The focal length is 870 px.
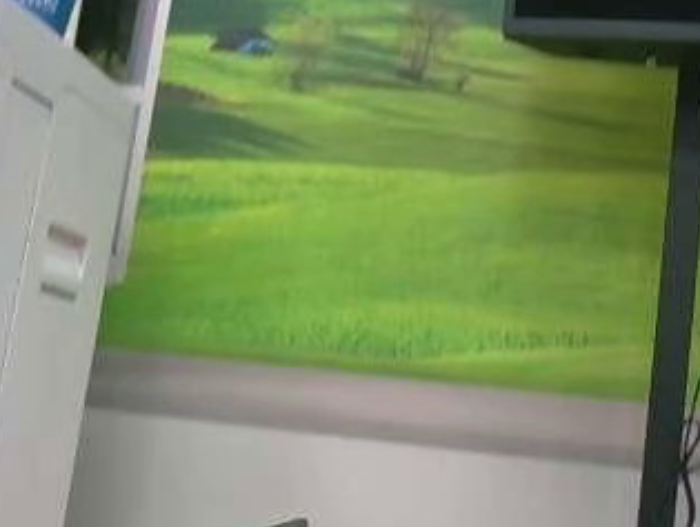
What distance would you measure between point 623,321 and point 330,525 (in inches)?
18.33

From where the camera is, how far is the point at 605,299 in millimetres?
1097

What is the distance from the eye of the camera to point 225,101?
1.301m

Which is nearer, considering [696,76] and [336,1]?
[696,76]

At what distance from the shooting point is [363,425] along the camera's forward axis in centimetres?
114.7

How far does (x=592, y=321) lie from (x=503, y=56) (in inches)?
15.18

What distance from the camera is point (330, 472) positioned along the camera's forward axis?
114.5 centimetres

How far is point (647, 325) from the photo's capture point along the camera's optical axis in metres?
1.075

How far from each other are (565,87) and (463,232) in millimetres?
241

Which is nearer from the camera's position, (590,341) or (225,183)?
(590,341)

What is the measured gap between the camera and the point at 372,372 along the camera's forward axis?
45.61 inches

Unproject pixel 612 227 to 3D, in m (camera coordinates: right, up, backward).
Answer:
(0.343, 0.047, -1.115)

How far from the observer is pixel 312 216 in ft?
4.030

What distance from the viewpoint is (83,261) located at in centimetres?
101.1

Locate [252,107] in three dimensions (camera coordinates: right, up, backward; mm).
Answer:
(-134, 218, -1288)

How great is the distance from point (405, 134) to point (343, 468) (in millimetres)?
461

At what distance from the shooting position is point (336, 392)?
3.823 feet

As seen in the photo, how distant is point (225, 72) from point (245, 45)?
48mm

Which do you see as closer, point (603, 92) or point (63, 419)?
point (63, 419)

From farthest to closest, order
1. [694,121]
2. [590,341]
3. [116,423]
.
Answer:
[116,423] > [590,341] > [694,121]

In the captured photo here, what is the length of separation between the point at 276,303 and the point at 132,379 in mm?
228

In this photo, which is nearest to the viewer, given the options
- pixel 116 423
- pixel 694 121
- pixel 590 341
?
pixel 694 121

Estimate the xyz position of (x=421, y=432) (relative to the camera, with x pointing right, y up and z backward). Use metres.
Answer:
(0.093, -0.221, -1.124)
